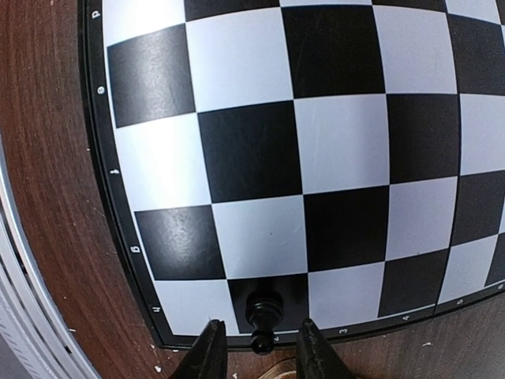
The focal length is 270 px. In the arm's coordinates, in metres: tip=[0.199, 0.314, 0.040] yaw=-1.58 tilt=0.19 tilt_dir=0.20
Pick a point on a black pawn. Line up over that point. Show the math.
Black pawn: at (263, 309)
Going straight down, the gripper lands at: (260, 331)
Error right in the picture ≈ 0.001 m
Error up in the picture ≈ 0.006 m
Picture right, in the arm's axes = (cos(yaw), sin(yaw)) = (cos(-1.58), sin(-1.58)) = (-0.009, -1.000)
Picture up, in the arm's axes = (-sin(yaw), cos(yaw)) = (1.000, -0.009)
Move = error right × picture right + error up × picture up = 0.001 × (-0.009, -1.000) + 0.006 × (1.000, -0.009) = (0.006, -0.001) m
New position = tip + move = (0.199, 0.314) + (0.006, -0.001) = (0.205, 0.313) m
Length of the move = √(0.006² + (-0.001)²) = 0.006 m
Lined up before moving (within 0.02 m)? 0.006 < 0.02, so yes
